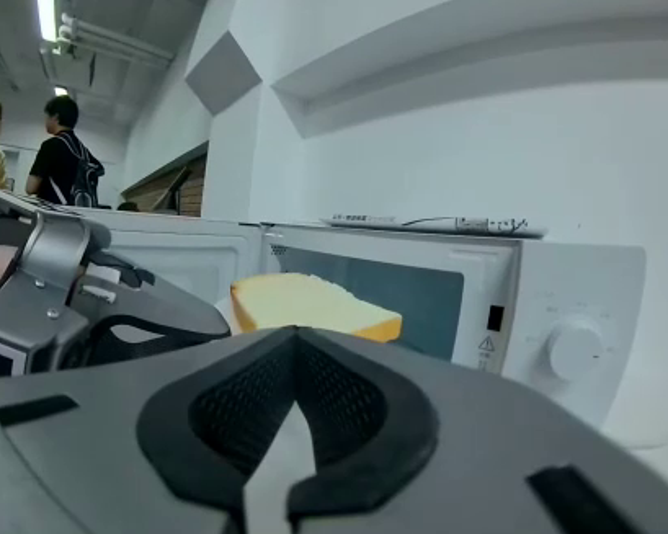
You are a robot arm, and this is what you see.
Measured from the camera, point (510,131) is 0.427 meters away.
Point (113,258) sits 0.131 meters from the camera.
Point (451,40) sits 0.420 meters from the camera.
Of point (492,229) and point (280,191), nearest the camera position is point (492,229).
From the lens, point (477,196) is about 0.496 meters away.
Seen from the camera, point (165,87) lies at a depth of 1.879 meters.
As the crow flies, point (510,131) to point (477,196) is 0.162 meters.
